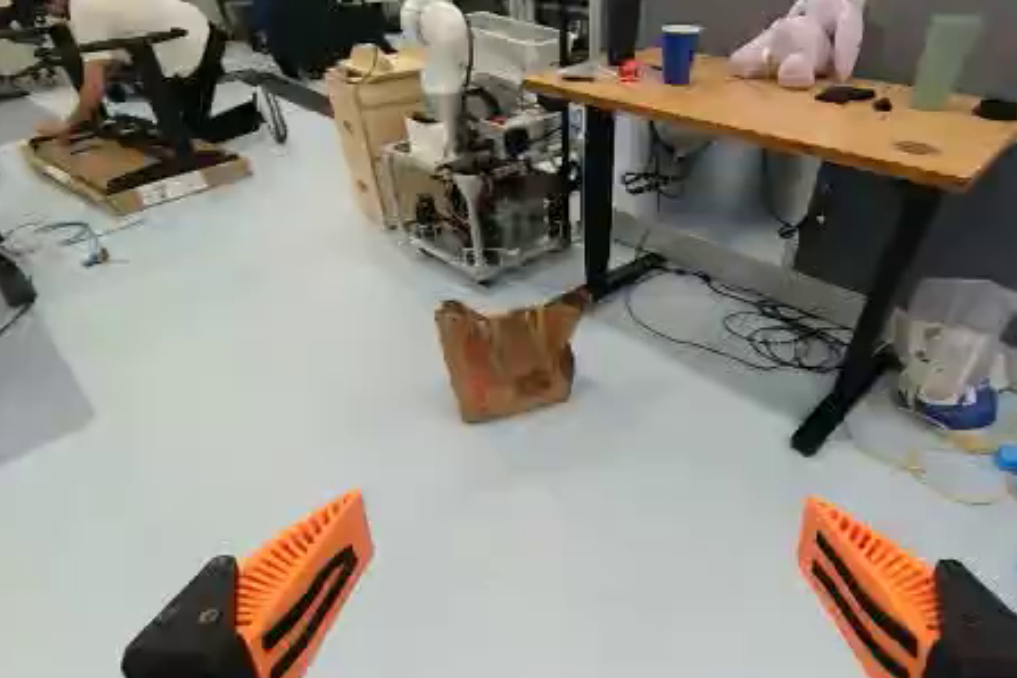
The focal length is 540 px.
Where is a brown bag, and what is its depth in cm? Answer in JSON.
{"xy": [508, 362], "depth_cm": 134.1}
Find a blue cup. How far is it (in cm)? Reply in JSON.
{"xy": [681, 39], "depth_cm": 123.7}
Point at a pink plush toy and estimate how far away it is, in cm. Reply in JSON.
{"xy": [806, 44], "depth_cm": 126.5}
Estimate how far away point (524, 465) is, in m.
1.297
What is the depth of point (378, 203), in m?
2.220
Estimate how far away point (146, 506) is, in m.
1.203
